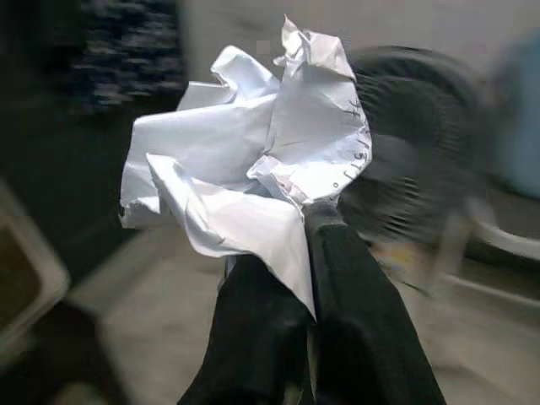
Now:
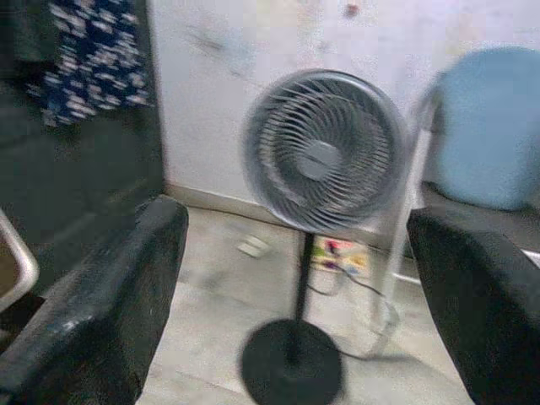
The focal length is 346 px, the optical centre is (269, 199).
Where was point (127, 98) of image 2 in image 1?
[163, 84]
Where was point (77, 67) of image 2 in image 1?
[109, 51]
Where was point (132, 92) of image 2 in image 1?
[168, 77]
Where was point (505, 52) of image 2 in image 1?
out of view
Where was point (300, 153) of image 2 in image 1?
hidden
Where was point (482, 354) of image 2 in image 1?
on the gripper
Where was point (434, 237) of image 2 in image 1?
on the gripper
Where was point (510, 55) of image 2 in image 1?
out of view
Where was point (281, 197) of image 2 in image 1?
hidden
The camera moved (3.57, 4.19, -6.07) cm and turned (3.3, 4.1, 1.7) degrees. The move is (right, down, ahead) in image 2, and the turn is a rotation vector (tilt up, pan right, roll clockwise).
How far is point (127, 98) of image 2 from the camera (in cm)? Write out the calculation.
In image 1: (163, 84)
Lens distortion: small
Corrected for the turn = (163, 84) rotated by (-3.3, -4.1, -1.7) degrees = (134, 107)
Disparity in y = 107 − 98 = 9 px, too small to triangulate
Estimated depth ≈ 114.9 cm
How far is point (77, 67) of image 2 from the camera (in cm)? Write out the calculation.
In image 1: (109, 51)
Lens distortion: small
Corrected for the turn = (109, 51) rotated by (-3.3, -4.1, -1.7) degrees = (78, 74)
Disparity in y = 74 − 67 = 7 px, too small to triangulate
Estimated depth ≈ 96.9 cm
